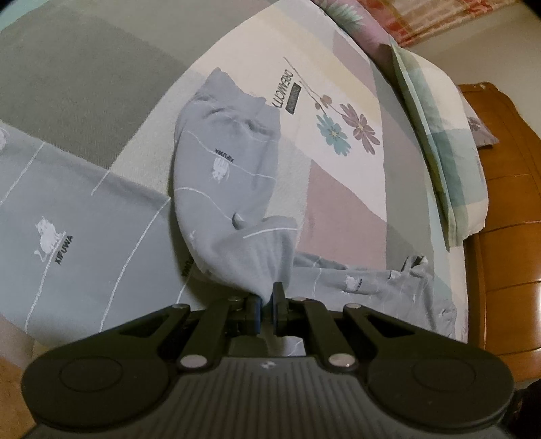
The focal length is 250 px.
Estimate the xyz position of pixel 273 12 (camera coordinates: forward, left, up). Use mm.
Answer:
(348, -7, 411)

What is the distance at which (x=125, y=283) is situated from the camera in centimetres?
13.3

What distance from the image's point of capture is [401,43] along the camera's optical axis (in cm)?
164.1

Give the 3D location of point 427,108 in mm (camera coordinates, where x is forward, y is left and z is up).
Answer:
(609, -492, 374)

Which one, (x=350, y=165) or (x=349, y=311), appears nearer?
(x=349, y=311)

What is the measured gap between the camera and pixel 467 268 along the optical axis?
30.54 inches

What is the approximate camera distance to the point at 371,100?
0.495m

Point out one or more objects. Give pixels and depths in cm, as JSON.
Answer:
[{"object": "bed", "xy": [344, 188], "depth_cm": 31.0}]

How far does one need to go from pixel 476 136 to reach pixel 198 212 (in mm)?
1401

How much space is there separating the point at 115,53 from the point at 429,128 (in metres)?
0.796

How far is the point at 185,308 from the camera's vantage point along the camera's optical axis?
91 millimetres

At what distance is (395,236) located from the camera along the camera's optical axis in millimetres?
373

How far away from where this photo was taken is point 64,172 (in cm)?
11.9

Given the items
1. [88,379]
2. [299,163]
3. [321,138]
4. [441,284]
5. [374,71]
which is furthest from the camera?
[374,71]

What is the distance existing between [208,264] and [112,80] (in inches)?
6.68

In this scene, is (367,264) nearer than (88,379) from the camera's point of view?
No

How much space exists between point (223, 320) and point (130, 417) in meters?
0.051

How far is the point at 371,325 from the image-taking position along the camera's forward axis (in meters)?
0.077
